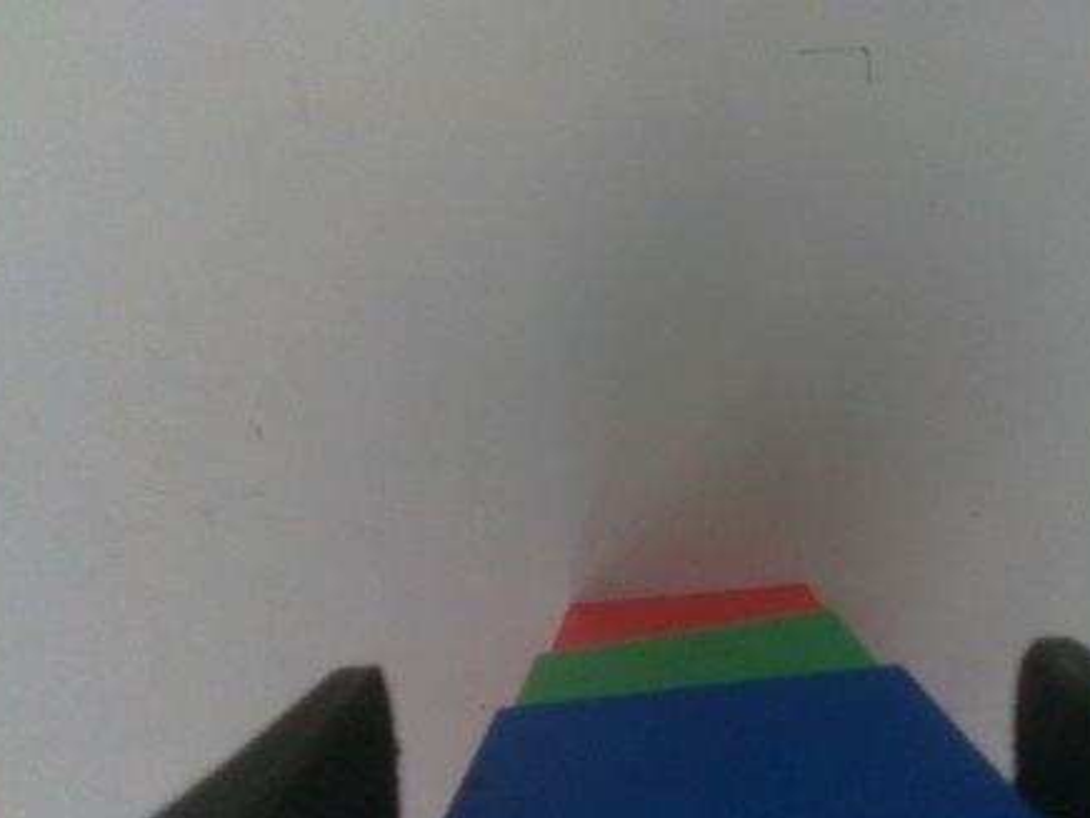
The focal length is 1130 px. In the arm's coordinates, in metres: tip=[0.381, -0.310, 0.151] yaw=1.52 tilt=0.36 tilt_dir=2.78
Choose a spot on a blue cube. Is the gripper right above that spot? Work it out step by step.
Blue cube: pixel (721, 796)
Where the gripper would land: (721, 745)
Offset right in the image ≈ -0.001 m
Offset up in the image ≈ -0.004 m
Image right, in the arm's axes = (cos(yaw), sin(yaw)) = (cos(1.52), sin(1.52)) = (0.051, 0.999)
Image up, in the arm's axes = (-sin(yaw), cos(yaw)) = (-0.999, 0.051)
Move = offset right × image right + offset up × image up = -0.001 × (0.051, 0.999) + (-0.004) × (-0.999, 0.051) = (0.004, -0.001) m
Goal = tip + move = (0.381, -0.310) + (0.004, -0.001) = (0.385, -0.311) m
Length of the move = √(0.004² + (-0.001)²) = 0.004 m
Lined up (within 0.02 m)? 0.004 < 0.02, so yes
